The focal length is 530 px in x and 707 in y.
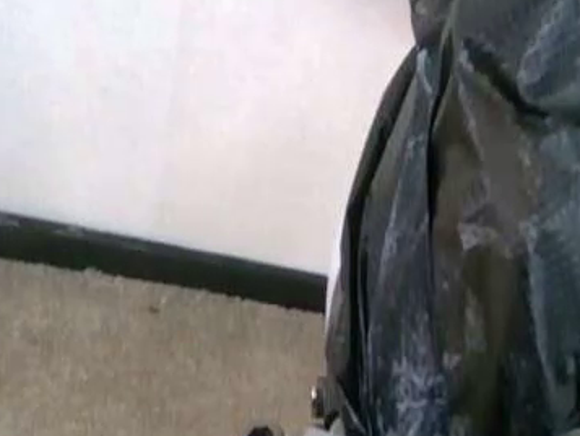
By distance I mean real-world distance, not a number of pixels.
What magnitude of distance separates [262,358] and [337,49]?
303mm

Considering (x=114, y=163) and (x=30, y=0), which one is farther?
(x=114, y=163)

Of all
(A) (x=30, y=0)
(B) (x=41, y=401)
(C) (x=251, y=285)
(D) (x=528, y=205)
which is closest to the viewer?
(D) (x=528, y=205)

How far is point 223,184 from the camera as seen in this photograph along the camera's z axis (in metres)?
0.59

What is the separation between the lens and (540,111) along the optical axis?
0.07 metres

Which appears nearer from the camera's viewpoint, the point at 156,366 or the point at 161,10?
the point at 161,10

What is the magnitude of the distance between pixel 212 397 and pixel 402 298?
55.6cm

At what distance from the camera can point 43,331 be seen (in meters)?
0.60

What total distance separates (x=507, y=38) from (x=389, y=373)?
0.04 meters

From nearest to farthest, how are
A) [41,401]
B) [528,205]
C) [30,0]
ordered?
[528,205] < [30,0] < [41,401]

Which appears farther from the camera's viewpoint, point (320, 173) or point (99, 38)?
point (320, 173)

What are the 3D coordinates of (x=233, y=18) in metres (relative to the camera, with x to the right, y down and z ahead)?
(-0.046, -0.127, 0.476)

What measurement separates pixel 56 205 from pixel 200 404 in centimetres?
22.4

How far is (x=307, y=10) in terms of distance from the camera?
47.0cm

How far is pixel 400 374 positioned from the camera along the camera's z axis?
8.1cm

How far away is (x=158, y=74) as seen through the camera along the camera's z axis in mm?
509

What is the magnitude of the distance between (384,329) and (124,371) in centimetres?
56.2

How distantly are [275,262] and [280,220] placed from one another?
5.9 centimetres

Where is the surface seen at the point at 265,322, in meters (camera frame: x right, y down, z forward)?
(-0.029, 0.102, 0.678)

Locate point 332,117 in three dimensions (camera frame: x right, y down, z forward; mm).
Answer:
(44, -74, 534)

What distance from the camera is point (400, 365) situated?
0.08 meters

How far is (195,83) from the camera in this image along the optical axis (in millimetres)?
514

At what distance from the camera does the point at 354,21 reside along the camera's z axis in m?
0.47
